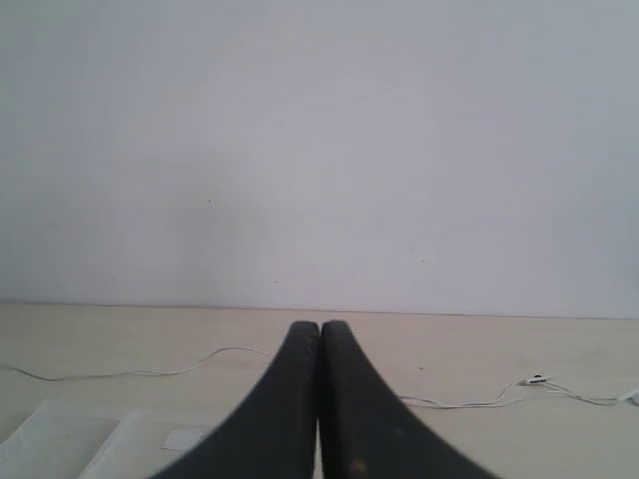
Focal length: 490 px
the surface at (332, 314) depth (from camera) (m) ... 0.705
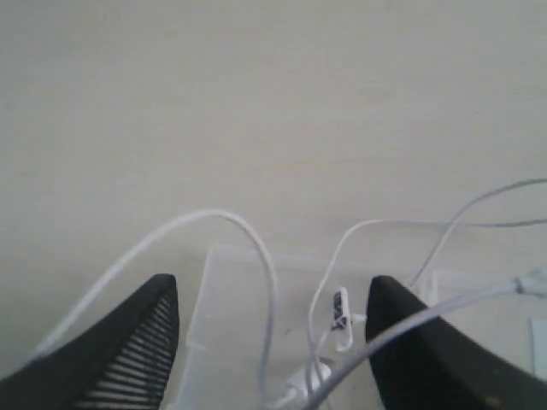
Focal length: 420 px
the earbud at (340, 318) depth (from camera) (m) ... 0.181
